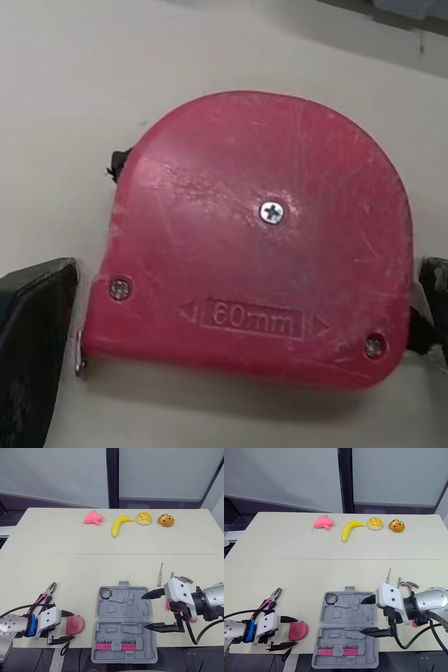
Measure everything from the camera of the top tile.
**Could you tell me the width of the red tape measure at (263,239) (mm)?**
Somewhere near 53 mm.

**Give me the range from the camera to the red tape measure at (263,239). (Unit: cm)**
8.4 cm, roughly.

